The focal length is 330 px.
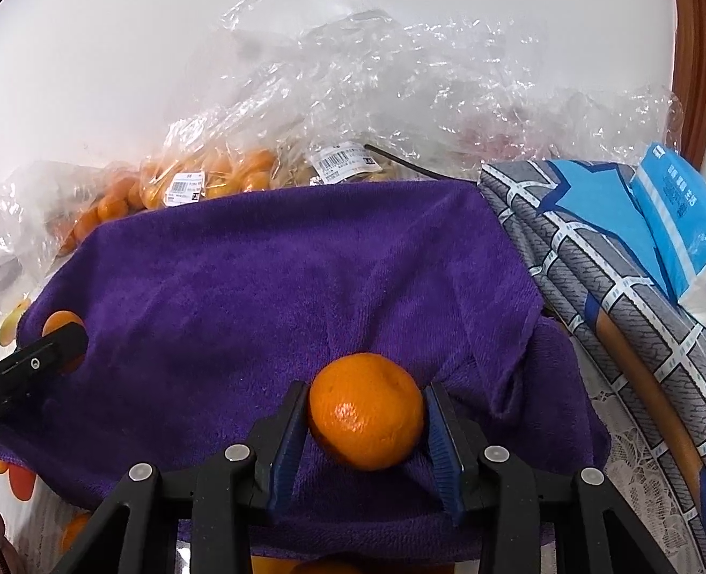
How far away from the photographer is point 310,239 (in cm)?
22.3

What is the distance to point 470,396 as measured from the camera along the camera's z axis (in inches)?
5.05

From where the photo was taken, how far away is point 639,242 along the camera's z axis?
158 mm

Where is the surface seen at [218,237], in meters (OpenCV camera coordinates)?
(-0.103, -0.039, 0.235)

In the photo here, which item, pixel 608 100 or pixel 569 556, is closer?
pixel 569 556

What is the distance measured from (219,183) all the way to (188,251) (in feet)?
0.247

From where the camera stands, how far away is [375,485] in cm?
10.8

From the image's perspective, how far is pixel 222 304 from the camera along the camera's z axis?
19.2cm

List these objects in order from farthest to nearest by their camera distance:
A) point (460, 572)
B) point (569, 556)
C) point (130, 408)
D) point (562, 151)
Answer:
point (562, 151) → point (130, 408) → point (460, 572) → point (569, 556)

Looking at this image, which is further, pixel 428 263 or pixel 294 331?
pixel 428 263

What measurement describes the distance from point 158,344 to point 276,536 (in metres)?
0.140

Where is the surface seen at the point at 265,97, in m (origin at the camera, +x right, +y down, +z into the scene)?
(-0.093, -0.200, 0.299)

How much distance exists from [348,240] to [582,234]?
0.143 meters

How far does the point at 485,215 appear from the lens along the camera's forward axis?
18.4 centimetres

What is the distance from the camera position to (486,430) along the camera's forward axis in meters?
0.112

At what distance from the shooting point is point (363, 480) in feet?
0.360

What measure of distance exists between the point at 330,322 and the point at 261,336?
0.124ft

